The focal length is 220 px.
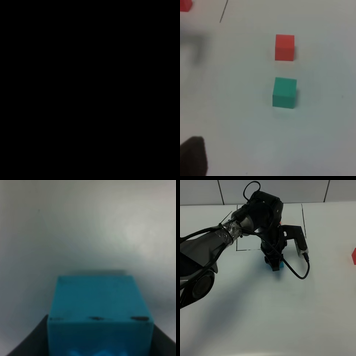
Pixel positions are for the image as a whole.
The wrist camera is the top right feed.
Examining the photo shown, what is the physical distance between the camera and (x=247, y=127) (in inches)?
15.36

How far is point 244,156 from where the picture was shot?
1.176 ft

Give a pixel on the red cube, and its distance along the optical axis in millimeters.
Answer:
(284, 46), 461 millimeters

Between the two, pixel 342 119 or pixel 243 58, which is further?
pixel 243 58

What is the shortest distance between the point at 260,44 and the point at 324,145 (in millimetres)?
275

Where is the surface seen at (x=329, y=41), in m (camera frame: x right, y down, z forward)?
(0.148, -0.112, 0.535)

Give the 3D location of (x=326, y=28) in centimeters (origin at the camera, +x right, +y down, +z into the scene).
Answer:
(14.9, -15.3, 56.7)

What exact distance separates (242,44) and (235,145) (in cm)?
24.8

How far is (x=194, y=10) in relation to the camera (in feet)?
1.963

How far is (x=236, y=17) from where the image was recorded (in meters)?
0.587

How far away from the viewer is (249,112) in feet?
1.341

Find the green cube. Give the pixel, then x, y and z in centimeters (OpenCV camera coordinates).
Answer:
(284, 92), at (2.9, 0.8, 38.7)

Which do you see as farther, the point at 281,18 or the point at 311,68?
the point at 281,18

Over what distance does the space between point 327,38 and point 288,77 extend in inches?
6.49

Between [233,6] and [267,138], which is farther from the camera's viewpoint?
[233,6]

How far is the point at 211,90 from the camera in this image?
0.439 m

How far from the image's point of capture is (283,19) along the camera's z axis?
23.11 inches

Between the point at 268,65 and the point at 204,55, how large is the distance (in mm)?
142

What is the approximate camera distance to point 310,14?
0.602m
